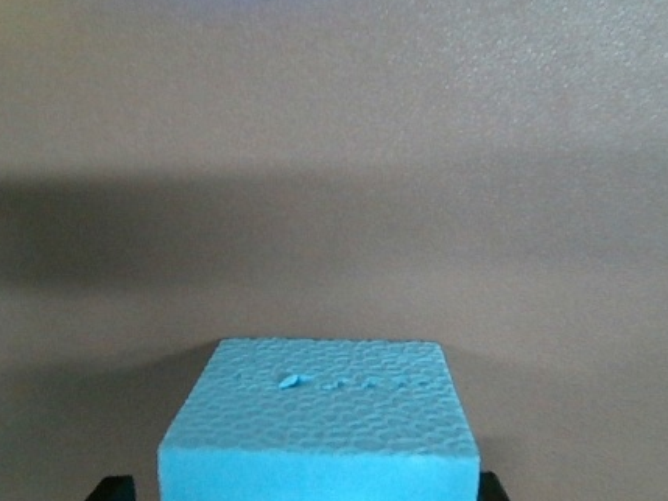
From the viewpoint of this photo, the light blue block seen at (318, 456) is 10.8 cm away.
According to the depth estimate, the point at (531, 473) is 17.2 cm from the camera.
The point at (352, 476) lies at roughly 10.8 cm from the camera.
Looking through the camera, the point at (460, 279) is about 16.1 cm away.
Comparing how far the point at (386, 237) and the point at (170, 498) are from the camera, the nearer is the point at (170, 498).
